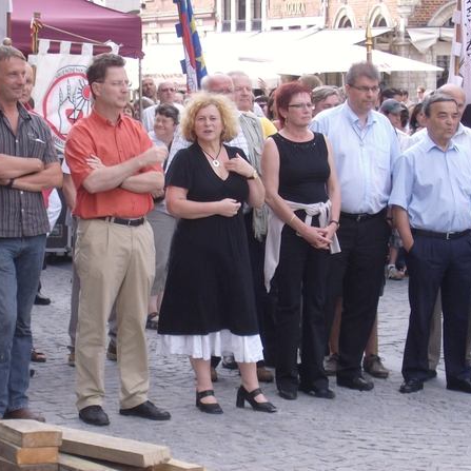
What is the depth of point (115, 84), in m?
9.640
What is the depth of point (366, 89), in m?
10.961
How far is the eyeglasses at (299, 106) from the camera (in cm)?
1065.0
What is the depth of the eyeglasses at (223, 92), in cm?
1133.0
